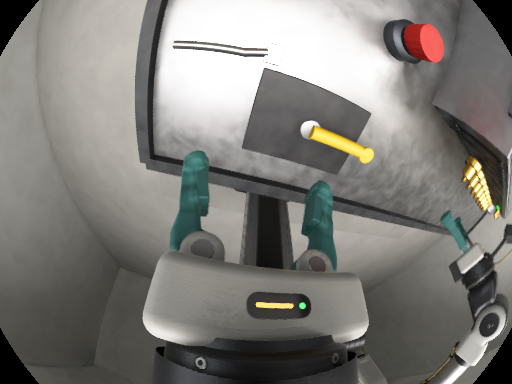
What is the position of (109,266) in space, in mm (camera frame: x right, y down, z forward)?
(-3452, 1756, 2820)

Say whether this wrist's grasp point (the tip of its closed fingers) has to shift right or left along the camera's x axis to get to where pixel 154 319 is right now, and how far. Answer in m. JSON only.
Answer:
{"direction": "left", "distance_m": 0.028}

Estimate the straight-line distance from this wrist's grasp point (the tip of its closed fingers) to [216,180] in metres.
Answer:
0.313

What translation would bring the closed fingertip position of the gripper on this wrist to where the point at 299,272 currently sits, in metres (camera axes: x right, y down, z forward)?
(0.011, 0.037, -0.071)

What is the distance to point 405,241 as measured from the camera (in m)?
2.056

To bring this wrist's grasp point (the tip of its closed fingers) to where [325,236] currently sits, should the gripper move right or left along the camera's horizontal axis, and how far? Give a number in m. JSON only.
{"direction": "right", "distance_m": 0.034}

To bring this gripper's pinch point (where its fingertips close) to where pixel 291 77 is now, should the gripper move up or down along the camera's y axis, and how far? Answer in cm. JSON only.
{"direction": "up", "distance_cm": 17.7}

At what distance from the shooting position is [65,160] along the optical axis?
1.194 metres

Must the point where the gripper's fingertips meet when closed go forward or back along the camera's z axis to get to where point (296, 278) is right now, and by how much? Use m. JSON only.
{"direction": "back", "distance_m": 0.074}

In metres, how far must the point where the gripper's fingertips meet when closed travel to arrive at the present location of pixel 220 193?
1.365

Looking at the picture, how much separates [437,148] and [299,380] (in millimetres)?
671

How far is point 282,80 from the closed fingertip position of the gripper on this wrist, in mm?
214

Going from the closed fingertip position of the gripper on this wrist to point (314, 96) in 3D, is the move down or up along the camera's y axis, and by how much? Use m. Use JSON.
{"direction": "up", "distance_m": 0.153}

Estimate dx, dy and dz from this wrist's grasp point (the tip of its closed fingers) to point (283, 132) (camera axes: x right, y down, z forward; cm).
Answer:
(4.8, -10.0, 18.5)

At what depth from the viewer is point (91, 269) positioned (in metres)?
2.135

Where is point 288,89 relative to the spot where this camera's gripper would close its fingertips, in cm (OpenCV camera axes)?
(5.1, -16.0, 13.1)

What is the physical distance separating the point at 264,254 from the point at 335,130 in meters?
0.552

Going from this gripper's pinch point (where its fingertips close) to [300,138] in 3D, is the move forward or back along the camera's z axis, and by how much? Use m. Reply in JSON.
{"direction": "forward", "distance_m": 0.191}

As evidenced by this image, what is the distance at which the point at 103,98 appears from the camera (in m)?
0.844

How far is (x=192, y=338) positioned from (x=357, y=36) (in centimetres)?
43.1
